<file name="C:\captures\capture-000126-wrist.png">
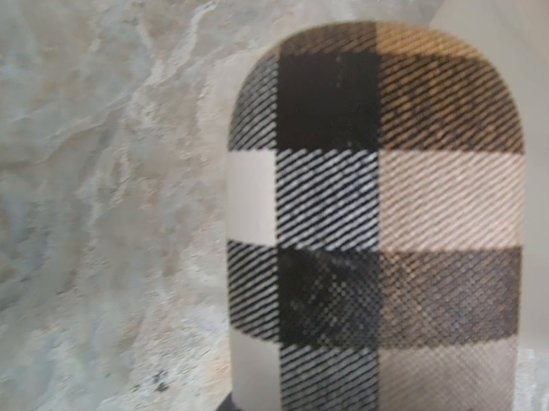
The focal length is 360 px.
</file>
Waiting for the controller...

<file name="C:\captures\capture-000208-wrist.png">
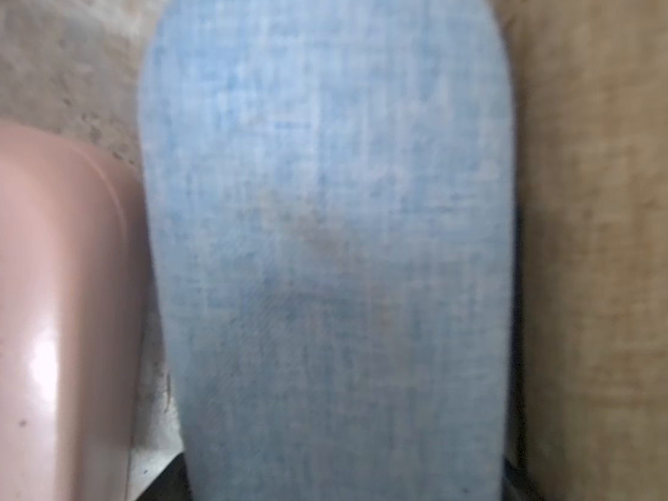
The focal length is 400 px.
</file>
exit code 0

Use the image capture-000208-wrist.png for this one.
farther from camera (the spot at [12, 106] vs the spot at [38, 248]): The spot at [12, 106].
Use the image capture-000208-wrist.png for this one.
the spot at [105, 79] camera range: 87 millimetres.
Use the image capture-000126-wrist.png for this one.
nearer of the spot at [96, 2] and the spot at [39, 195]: The spot at [39, 195].
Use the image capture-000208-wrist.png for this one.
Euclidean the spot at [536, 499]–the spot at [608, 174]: 57 millimetres.
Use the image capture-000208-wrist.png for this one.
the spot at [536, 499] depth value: 77 millimetres.
